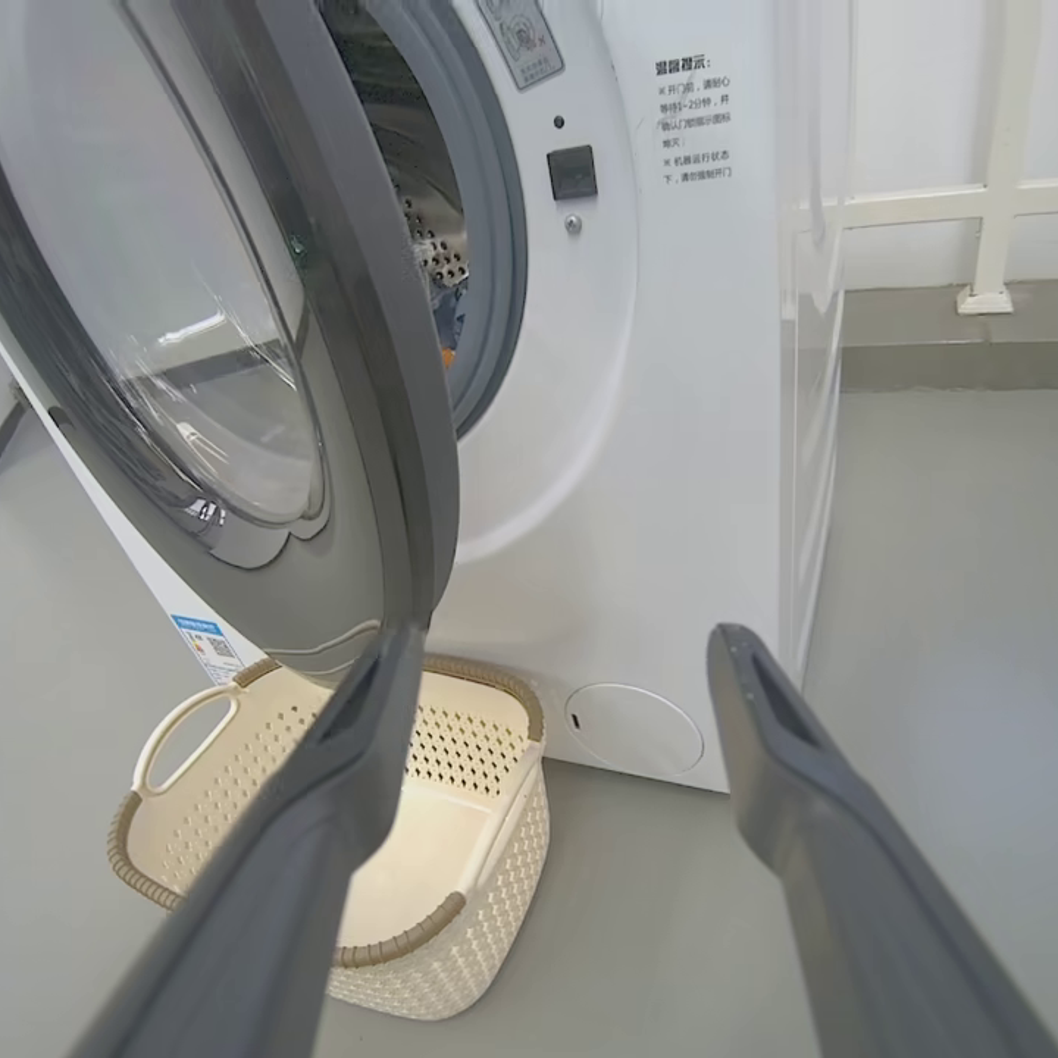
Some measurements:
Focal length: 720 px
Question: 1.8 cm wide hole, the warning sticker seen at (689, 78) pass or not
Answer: No.

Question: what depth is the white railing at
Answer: Approximately 90.6 cm.

